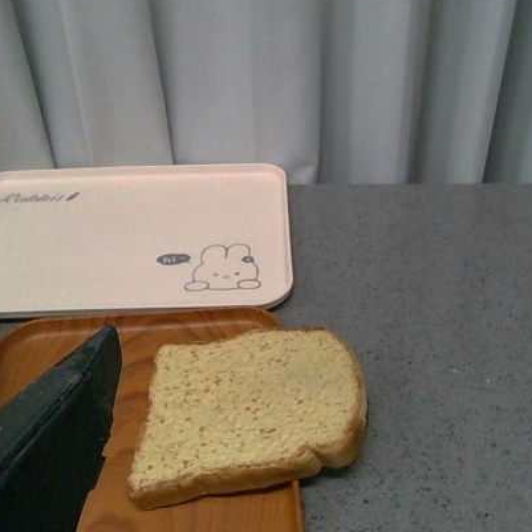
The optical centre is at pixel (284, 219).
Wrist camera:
### Assuming the axes x right, y down, z forward, what is the location of the slice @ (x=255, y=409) in mm relative to the camera?
(-19, 118, 328)

